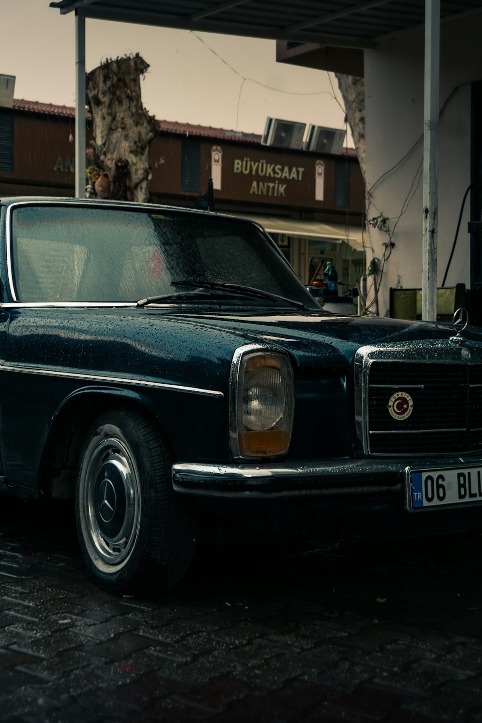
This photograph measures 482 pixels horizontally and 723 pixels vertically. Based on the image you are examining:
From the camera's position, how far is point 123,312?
424 cm

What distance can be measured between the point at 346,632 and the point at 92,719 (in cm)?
106

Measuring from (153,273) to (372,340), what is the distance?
1.39 metres

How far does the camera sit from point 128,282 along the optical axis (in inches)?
184

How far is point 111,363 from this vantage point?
389 cm

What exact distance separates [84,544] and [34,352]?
0.87 m

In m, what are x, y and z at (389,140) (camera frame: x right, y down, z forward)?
(1.85, -2.74, 12.43)

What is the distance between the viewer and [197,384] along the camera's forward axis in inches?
139

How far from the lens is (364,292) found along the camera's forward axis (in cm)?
1276

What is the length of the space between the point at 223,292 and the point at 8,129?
20.9m

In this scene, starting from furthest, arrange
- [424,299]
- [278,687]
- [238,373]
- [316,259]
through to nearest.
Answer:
[316,259], [424,299], [238,373], [278,687]

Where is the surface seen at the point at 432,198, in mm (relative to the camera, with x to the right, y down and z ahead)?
(1526, -1303, 7992)

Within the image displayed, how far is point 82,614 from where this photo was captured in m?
3.60

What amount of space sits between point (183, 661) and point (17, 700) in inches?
21.3

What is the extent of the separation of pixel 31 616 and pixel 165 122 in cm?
2786

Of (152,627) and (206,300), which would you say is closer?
(152,627)

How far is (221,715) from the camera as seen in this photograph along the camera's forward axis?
2674 millimetres

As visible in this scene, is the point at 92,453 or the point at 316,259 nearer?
the point at 92,453

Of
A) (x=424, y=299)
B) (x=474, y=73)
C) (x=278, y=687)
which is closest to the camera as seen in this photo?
(x=278, y=687)

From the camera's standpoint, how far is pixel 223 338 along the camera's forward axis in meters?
3.57

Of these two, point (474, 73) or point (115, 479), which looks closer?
point (115, 479)

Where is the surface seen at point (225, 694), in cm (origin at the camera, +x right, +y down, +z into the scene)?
(-4, 94, 282)

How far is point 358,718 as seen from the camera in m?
2.65
